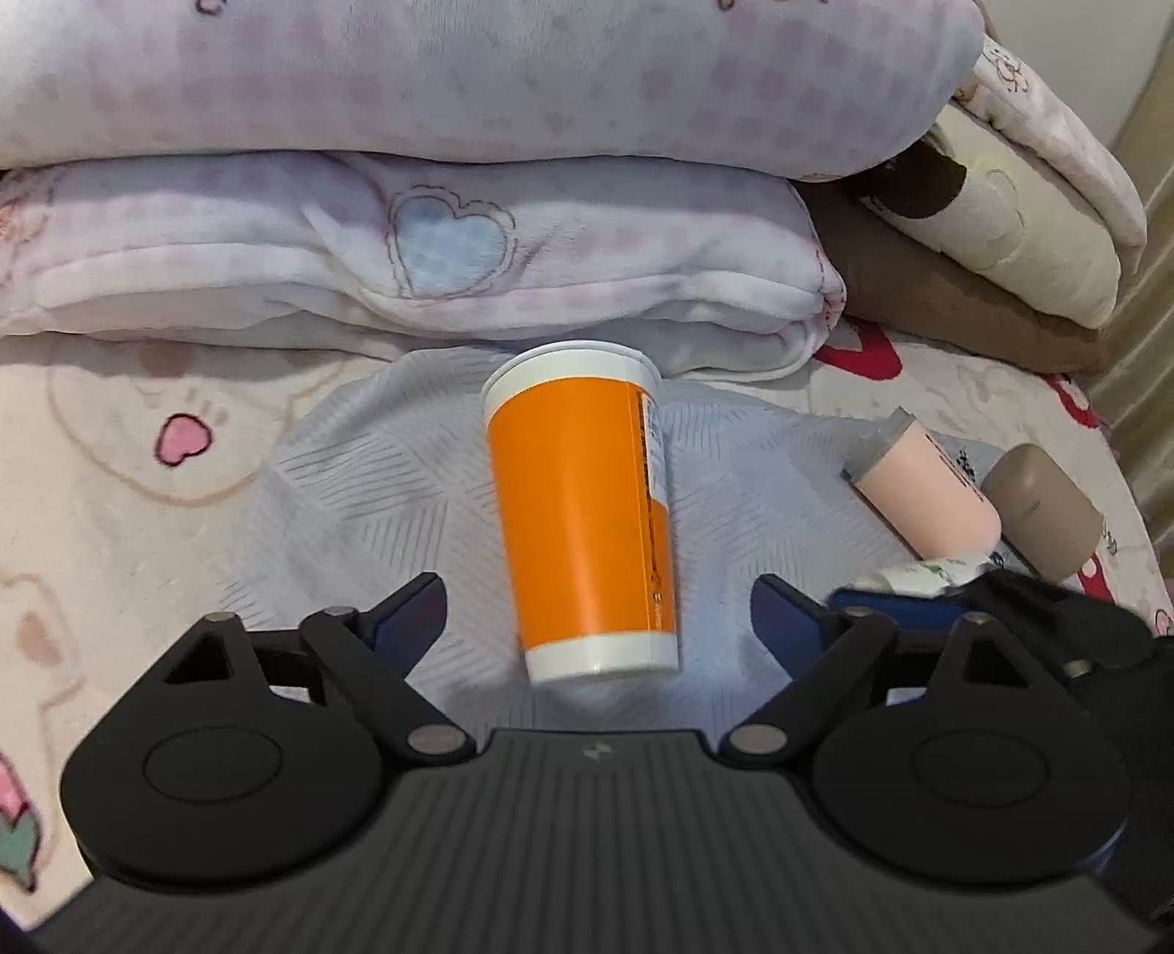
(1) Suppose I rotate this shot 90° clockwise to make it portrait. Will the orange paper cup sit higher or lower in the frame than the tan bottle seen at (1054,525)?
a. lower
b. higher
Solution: b.
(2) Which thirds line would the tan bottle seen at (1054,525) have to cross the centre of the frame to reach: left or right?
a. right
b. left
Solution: b.
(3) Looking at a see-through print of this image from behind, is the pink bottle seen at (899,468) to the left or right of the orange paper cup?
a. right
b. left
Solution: b.
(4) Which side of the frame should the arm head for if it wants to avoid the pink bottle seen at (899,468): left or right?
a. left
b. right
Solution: a.
